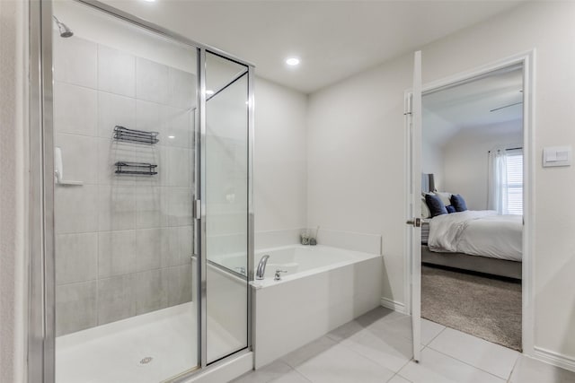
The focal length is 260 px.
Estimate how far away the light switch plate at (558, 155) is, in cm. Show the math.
Edges: (542, 157), (571, 157)
True size ~ 18.7 cm
Size in pixels = 571 - 542 = 29 px
Distance from the camera = focal length * true size / size in pixels = 260 * 18.7 / 29 = 167.7 cm
